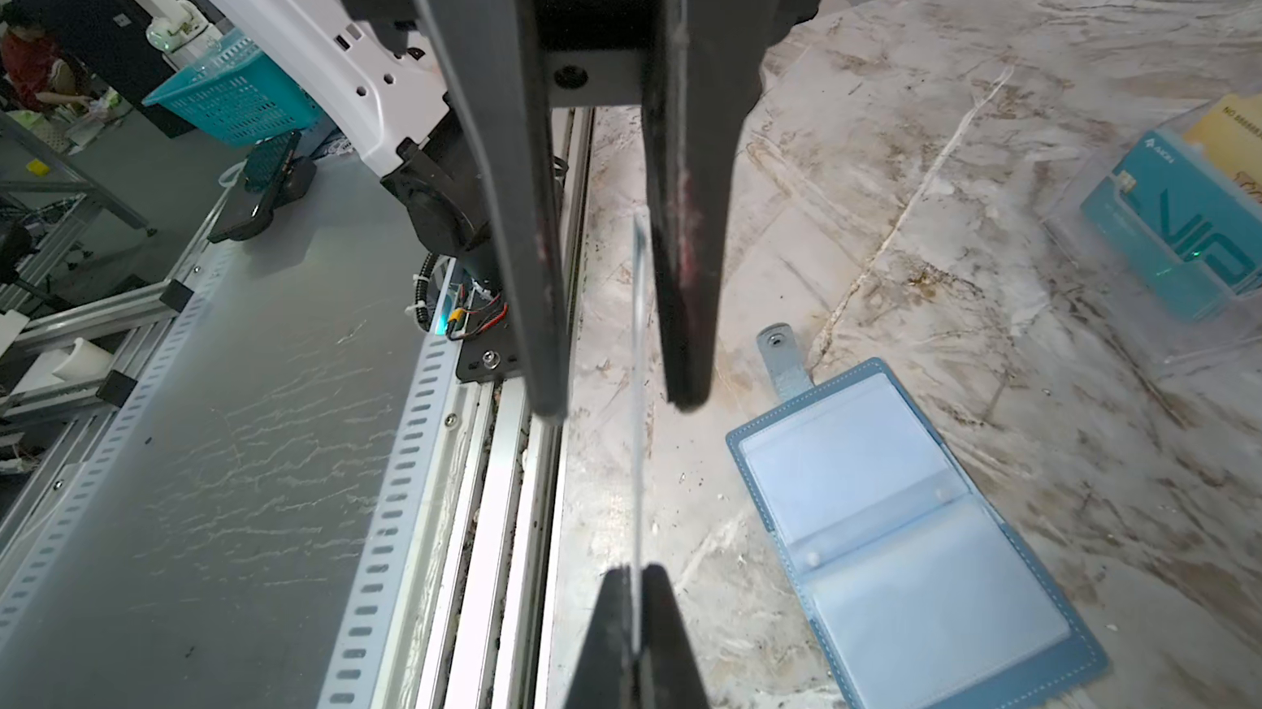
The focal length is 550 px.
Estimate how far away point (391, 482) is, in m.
0.397
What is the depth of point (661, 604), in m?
0.082
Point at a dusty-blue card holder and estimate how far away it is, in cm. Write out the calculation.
Pixel: (916, 562)
Opposite edges: (788, 574), (973, 483)
Span in pixels = √((973 - 788)² + (574 - 483)²) = 206 px
Actual span ≈ 10.1 cm
Depth = focal length · actual span / span in pixels = 550 · 10.1 / 206 = 27.0 cm
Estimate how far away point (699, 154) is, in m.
0.078
